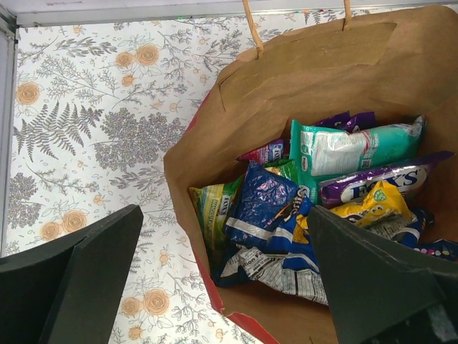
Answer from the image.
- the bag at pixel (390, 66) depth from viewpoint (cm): 26
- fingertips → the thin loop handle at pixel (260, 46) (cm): 14
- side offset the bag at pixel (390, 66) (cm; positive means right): 16
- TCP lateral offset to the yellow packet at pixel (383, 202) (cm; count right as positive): 17
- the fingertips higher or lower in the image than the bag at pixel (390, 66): lower
